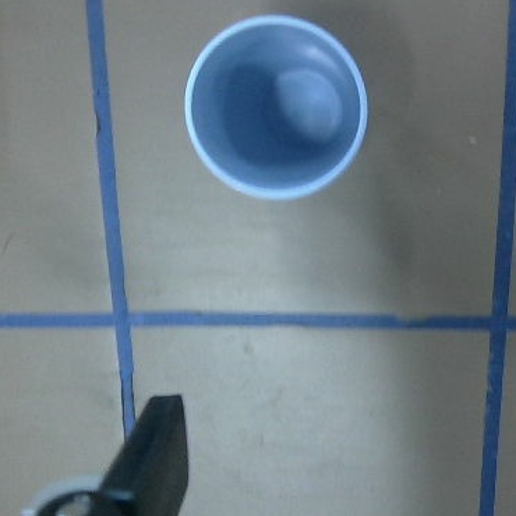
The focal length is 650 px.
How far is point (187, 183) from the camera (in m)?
0.396
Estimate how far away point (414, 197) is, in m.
0.390
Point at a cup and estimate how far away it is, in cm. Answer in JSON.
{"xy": [276, 105], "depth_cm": 38.0}
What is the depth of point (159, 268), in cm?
40.9
